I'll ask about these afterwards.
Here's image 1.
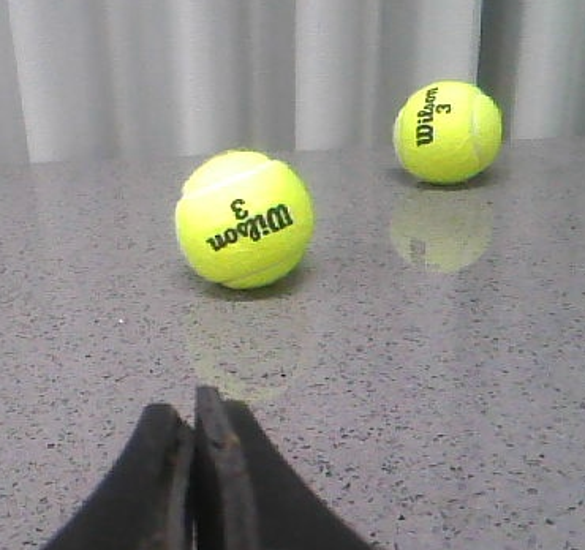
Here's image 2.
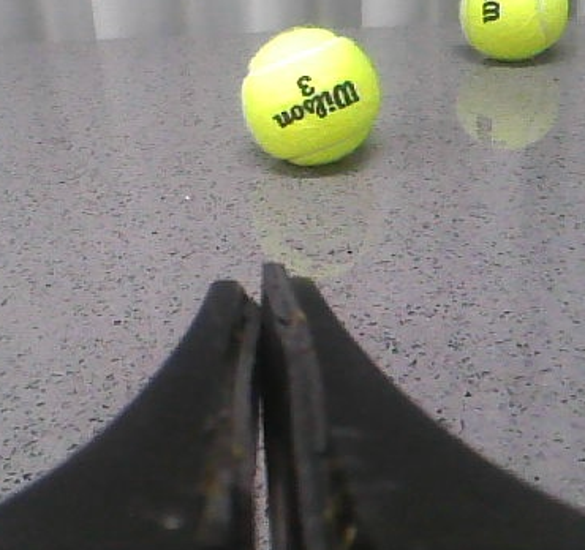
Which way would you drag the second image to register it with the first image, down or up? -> Down
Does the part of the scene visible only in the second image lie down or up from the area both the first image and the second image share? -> Down
